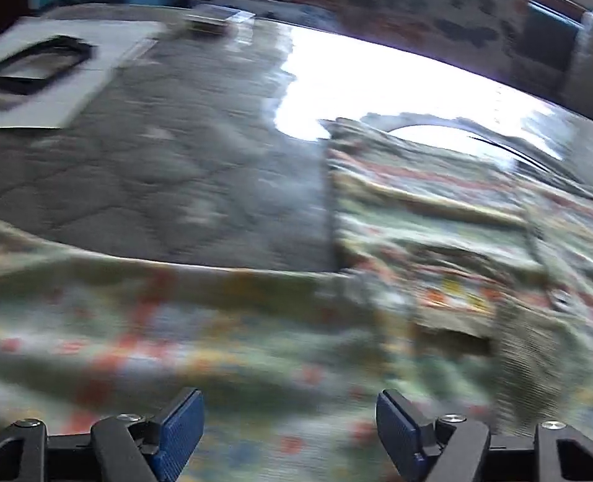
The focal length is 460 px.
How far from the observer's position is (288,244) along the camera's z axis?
0.262 m

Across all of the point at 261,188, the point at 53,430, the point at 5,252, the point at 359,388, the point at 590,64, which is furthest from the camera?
the point at 590,64

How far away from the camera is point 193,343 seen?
196 mm

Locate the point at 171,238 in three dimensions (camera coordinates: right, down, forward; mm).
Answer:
(-69, -2, 250)

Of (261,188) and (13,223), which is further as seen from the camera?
(261,188)

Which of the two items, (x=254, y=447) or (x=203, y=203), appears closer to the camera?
(x=254, y=447)

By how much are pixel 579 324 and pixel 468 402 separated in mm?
100

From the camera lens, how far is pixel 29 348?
0.577 feet

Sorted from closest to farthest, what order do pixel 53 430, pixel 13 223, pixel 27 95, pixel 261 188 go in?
pixel 53 430 → pixel 13 223 → pixel 261 188 → pixel 27 95

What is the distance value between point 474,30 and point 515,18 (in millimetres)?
200

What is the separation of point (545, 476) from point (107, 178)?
0.284 metres

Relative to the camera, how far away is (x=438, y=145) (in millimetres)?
398

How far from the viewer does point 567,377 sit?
0.669ft

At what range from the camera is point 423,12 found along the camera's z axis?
161.1 centimetres

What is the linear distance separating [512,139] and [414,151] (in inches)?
6.12

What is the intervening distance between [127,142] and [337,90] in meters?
0.223

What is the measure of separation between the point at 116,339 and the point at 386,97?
368 mm

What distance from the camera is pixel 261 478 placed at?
156mm

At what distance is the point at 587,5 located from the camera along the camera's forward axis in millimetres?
2065

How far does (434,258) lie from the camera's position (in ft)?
0.862

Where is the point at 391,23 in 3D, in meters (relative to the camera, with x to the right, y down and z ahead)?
(0.373, -0.862, 1.652)

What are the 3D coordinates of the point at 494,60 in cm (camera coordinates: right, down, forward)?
(78.5, -73.6, 162.4)

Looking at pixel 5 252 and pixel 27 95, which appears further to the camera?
pixel 27 95
